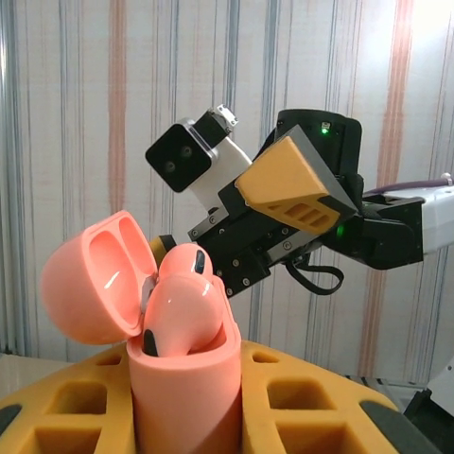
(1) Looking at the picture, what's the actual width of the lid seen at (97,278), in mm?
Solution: 22 mm
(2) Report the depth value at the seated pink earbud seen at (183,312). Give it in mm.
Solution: 67 mm
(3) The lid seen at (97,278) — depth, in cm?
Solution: 6.8 cm
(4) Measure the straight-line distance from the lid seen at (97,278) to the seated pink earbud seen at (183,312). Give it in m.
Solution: 0.017 m
